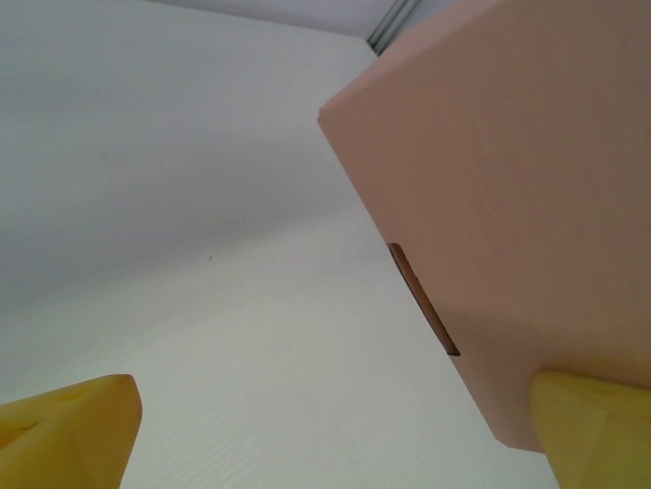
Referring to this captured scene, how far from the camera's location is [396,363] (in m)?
0.40

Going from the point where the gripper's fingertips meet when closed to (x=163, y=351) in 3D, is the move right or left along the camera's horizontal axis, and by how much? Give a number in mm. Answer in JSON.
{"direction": "left", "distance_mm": 113}

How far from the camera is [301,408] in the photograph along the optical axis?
316 mm

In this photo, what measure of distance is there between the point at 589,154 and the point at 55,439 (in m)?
0.10

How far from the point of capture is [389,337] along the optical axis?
411mm

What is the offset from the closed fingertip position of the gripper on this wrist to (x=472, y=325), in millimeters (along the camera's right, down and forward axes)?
(34, -15, 2)

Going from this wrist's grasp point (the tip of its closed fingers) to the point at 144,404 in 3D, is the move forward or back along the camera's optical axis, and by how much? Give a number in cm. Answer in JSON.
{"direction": "forward", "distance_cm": 16.1}

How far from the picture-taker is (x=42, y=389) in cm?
22.9

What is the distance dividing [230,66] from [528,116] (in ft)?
1.64

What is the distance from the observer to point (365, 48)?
2.603 feet

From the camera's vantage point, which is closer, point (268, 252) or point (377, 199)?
point (377, 199)

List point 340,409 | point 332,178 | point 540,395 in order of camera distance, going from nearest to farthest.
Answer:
point 540,395 < point 340,409 < point 332,178

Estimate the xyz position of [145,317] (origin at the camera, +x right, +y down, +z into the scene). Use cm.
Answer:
(-12.6, 5.2, 28.3)

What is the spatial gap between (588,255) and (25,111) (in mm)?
387

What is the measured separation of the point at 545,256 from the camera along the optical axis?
0.249 feet

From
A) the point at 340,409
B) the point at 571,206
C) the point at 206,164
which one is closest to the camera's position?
the point at 571,206

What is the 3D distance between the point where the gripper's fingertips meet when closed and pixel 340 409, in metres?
0.26

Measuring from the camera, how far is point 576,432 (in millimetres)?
78

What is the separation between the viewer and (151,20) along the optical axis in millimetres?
458

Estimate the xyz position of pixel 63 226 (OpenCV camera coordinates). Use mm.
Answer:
(-185, -13, 283)

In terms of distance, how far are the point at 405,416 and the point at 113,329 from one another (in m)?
0.26

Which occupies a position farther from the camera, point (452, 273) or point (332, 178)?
point (332, 178)

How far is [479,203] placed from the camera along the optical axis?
0.260 ft

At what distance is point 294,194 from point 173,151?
13.3 centimetres

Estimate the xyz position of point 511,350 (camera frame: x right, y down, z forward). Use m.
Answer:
(0.044, 0.025, 0.092)

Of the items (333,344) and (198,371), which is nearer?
(198,371)
